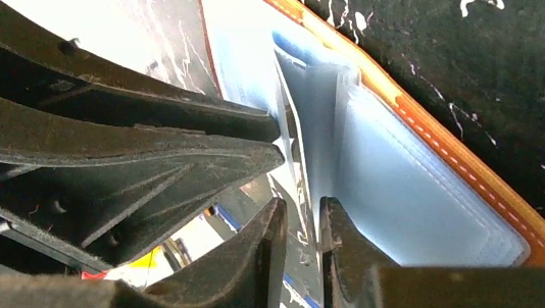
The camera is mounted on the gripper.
Query: Is point column 530, row 62 nearer the camera than point column 324, row 135, or is it the reverse?
Result: point column 530, row 62
Query: Out of point column 255, row 101 and point column 187, row 138, which is closer in?
Result: point column 187, row 138
Query: How far off is point column 203, row 236 from whoever took this picture?
Result: 56.7 cm
Query: How far away from the viewer does point column 341, row 233 sit?
Result: 10.5 cm
Query: Kindly provide the distance between point column 203, row 236 and point column 530, row 62.
Result: 51.8 cm
Query: Compute the depth of point column 246, row 53 in camera coordinates.
Result: 17.3 cm
